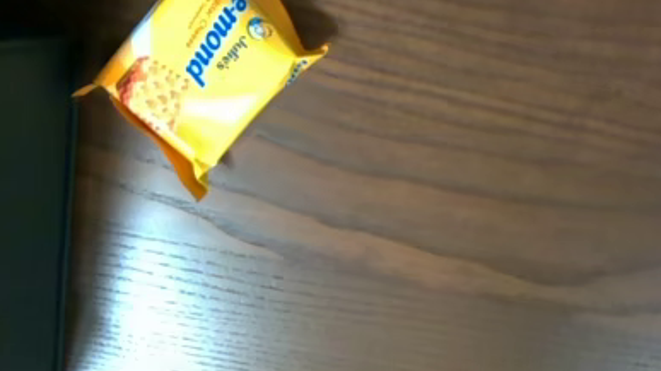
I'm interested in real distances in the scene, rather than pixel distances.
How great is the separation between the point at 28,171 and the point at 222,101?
0.235 feet

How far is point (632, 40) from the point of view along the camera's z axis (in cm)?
21.7

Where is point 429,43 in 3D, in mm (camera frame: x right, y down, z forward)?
(38, -54, 217)

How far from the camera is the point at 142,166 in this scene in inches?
9.06

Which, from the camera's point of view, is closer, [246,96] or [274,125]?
[246,96]

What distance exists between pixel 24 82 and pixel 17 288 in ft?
0.247

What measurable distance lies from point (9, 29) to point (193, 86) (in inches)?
2.36

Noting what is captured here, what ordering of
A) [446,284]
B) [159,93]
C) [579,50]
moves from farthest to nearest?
[446,284]
[579,50]
[159,93]

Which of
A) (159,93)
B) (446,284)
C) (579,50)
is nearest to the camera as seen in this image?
(159,93)

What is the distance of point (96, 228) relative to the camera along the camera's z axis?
0.780ft

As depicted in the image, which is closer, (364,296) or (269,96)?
(269,96)

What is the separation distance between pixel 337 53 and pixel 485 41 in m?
0.057

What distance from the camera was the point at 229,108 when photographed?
201mm

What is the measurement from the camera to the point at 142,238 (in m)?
0.239

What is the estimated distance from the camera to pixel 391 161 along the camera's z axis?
0.230 meters

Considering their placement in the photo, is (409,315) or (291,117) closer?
(291,117)

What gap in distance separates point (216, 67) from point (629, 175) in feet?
0.570

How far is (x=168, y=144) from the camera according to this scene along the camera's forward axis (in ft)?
0.671

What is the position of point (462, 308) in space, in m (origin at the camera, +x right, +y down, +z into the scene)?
(0.060, 0.056, 0.250)

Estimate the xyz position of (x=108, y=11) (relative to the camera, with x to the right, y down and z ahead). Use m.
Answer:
(-0.083, -0.065, 0.212)

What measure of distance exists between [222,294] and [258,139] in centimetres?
7.3

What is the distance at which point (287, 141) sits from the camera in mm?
227

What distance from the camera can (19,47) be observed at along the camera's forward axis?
17.1 centimetres
